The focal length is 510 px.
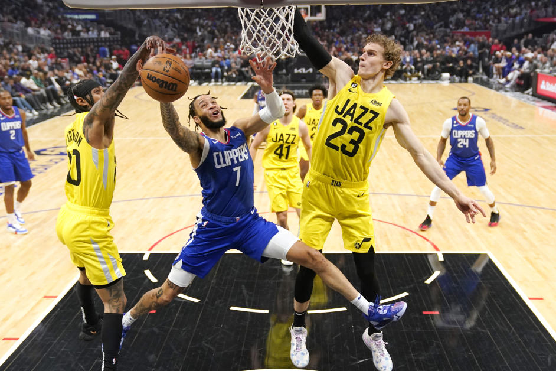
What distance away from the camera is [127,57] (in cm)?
2638

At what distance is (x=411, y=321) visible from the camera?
463cm

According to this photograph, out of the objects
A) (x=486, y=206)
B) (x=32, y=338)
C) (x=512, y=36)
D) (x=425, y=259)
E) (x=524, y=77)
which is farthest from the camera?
(x=512, y=36)

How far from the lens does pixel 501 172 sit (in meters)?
9.42

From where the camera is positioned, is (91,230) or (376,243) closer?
(91,230)

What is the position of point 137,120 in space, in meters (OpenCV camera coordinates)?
(-4.21, -1.94, 15.45)

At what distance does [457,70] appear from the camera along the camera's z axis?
2397 cm

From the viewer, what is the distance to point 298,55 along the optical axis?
21.1 meters

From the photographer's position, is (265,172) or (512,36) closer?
(265,172)

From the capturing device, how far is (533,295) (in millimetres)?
5104

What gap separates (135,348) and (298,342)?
137 cm

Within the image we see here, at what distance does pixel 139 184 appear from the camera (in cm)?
911

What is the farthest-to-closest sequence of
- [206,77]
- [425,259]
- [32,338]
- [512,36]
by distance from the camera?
[512,36] → [206,77] → [425,259] → [32,338]

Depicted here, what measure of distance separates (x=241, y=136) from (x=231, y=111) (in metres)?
12.3

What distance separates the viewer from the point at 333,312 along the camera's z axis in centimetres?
483

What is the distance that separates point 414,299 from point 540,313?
45.0 inches

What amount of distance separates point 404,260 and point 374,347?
1.98 m

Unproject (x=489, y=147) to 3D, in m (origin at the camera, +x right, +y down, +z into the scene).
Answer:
(2.89, -0.52, 7.04)

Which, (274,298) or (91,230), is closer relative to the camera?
(91,230)

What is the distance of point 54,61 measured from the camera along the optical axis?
21.9 m

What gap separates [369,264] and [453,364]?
1014mm

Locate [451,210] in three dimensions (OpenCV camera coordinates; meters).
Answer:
(2.57, 0.37, 7.61)

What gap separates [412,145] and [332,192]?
2.30ft
